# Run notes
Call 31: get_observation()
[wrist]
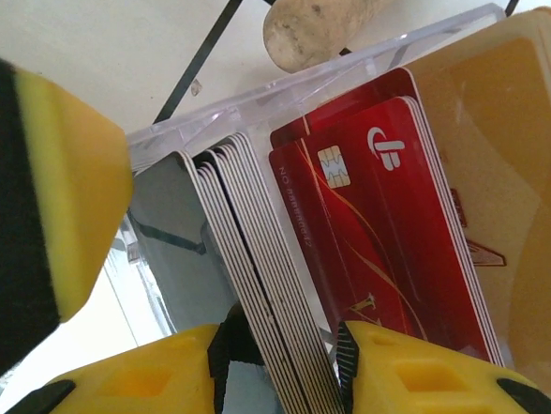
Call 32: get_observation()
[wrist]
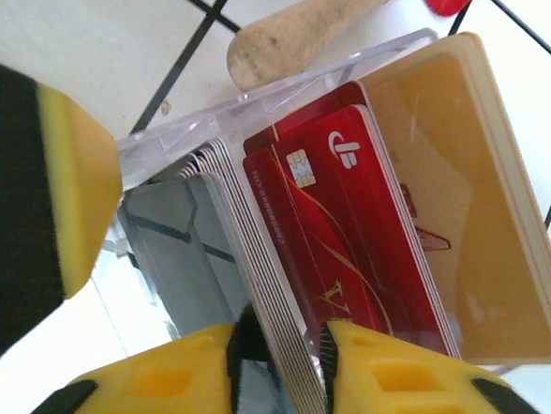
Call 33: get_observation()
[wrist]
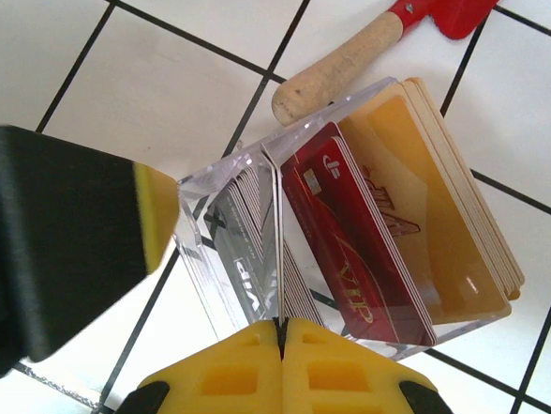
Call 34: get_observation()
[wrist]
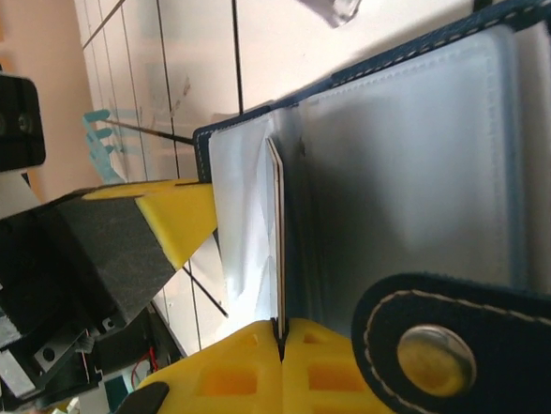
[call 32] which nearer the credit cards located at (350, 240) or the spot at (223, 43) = The credit cards located at (350, 240).
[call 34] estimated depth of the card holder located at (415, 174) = 0.08 m.
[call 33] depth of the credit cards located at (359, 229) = 0.14 m.
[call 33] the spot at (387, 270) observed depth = 0.14 m.
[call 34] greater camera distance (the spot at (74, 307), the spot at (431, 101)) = The spot at (74, 307).
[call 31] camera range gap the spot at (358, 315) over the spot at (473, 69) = 0.02 m.
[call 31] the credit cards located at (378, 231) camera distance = 0.09 m.
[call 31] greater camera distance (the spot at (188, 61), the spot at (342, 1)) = The spot at (188, 61).
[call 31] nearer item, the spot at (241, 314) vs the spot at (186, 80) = The spot at (241, 314).
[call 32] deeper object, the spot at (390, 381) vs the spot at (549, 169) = The spot at (549, 169).
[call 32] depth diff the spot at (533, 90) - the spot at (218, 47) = 0.05 m.
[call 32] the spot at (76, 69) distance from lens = 0.13 m.
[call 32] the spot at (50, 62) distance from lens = 0.13 m.
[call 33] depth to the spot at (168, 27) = 0.21 m.
